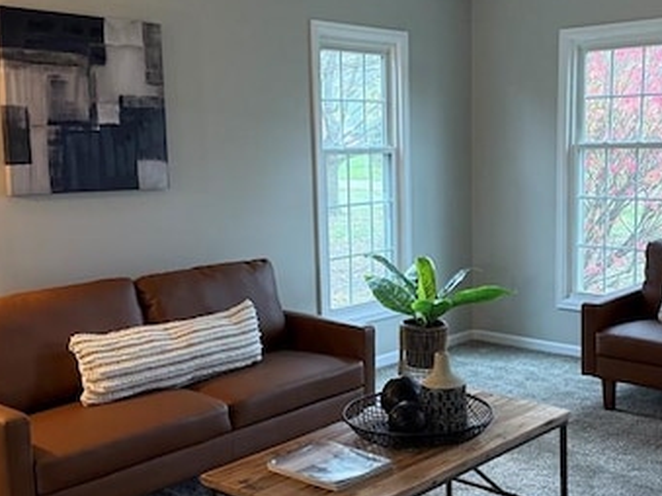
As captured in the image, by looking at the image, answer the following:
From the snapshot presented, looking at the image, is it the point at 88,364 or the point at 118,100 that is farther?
the point at 118,100

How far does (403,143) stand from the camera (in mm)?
5417

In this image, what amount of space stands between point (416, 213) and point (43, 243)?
8.28ft

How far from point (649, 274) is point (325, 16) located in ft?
7.62

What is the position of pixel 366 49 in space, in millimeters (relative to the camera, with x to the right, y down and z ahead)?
(216, -1198, 5251)

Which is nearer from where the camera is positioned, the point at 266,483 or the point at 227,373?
the point at 266,483

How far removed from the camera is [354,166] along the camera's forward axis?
17.2 feet

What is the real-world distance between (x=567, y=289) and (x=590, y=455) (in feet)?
6.26

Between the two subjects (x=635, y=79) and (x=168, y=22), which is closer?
(x=168, y=22)

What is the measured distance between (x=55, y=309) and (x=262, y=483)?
1437 millimetres

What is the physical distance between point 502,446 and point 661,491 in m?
1.10

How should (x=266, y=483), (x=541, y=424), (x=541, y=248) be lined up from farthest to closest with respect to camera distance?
(x=541, y=248) > (x=541, y=424) > (x=266, y=483)

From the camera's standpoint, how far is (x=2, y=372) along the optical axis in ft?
10.7

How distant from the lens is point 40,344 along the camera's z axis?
11.1 feet

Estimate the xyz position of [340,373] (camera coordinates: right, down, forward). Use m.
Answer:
(0.05, 0.56, 3.83)

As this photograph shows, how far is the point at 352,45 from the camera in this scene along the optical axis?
5.15 metres

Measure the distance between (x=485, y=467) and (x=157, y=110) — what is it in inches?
87.3

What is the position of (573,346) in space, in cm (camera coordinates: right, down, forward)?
(157, 64, 553)

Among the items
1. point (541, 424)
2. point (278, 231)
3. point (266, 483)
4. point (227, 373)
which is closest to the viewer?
point (266, 483)

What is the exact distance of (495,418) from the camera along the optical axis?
295cm

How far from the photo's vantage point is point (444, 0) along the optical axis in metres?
5.65

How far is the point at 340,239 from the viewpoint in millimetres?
5197

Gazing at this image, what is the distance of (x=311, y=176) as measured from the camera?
16.1 ft
